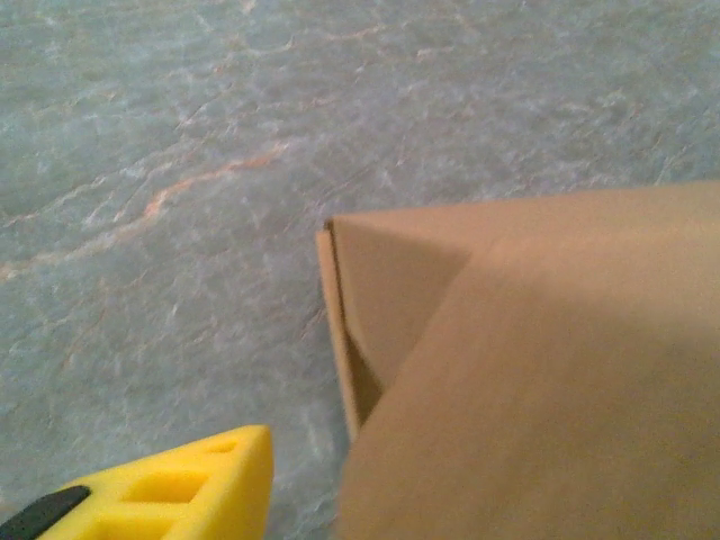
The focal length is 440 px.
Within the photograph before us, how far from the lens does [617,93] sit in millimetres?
318

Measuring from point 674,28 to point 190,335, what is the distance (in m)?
0.45

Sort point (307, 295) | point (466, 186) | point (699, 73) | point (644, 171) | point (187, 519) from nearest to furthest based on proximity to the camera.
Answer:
point (187, 519) → point (307, 295) → point (466, 186) → point (644, 171) → point (699, 73)

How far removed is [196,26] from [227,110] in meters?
0.10

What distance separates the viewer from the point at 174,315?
20.1 centimetres

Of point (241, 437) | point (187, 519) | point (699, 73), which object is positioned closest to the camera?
point (187, 519)

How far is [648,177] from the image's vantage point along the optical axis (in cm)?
27.5

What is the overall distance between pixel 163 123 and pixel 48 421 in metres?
0.17

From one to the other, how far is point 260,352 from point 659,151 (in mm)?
284

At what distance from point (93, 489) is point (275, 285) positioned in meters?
0.14

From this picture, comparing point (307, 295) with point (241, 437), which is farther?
point (307, 295)

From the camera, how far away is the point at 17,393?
17.7 centimetres

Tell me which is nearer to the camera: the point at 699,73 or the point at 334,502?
the point at 334,502

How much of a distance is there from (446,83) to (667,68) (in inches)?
7.31

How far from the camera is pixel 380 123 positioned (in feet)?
0.92

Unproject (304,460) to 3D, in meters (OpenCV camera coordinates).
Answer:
(-0.020, 0.075, 0.174)

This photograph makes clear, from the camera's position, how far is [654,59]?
1.137ft

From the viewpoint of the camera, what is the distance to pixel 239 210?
0.23 metres

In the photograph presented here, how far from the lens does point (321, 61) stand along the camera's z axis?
0.31 meters

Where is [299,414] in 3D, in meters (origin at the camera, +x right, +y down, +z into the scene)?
(-0.023, 0.059, 0.182)

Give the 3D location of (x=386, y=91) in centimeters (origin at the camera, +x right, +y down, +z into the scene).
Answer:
(2.1, -12.0, 29.6)

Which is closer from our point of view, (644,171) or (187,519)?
(187,519)

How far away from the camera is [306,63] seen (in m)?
0.30
